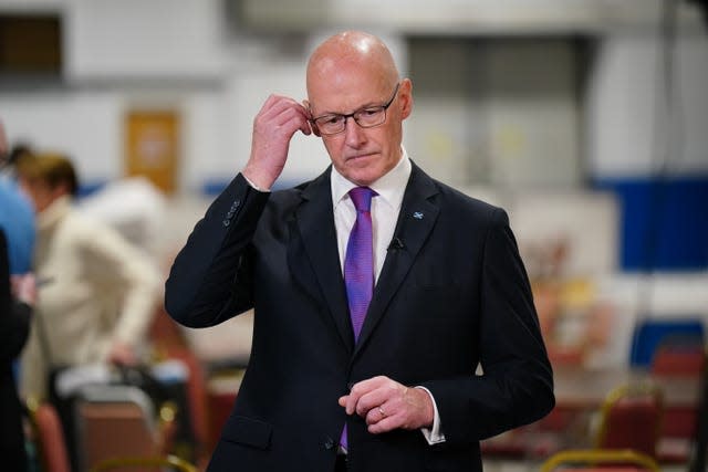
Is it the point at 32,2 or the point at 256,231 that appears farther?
the point at 32,2

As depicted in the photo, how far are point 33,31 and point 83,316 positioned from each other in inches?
526

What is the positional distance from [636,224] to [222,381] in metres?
12.6

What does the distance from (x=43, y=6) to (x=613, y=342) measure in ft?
21.0

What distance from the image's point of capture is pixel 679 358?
36.4 feet

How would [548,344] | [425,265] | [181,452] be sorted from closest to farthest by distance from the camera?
[425,265]
[181,452]
[548,344]

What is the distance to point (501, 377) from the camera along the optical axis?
4.10 meters

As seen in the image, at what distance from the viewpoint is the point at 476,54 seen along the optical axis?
2318 cm

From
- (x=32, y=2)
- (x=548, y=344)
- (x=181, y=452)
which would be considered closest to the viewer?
(x=181, y=452)

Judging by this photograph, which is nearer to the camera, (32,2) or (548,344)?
(548,344)

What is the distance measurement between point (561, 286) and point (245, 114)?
154 inches

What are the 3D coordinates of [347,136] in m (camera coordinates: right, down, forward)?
(-0.01, -0.16, 3.97)

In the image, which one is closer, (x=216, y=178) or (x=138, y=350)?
(x=138, y=350)

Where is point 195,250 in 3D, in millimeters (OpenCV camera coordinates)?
(-255, 23, 4033)

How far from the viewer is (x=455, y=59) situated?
23094mm

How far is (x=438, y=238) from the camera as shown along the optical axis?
13.5 ft

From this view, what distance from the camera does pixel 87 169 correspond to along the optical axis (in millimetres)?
21195

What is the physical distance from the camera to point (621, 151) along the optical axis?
22124mm

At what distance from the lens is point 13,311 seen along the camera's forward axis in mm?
5415

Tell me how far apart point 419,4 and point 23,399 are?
557 inches

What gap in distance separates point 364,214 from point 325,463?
16.7 inches

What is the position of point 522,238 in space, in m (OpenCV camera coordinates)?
(1.26, 0.02, 18.72)

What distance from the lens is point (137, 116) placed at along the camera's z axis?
21.2 m
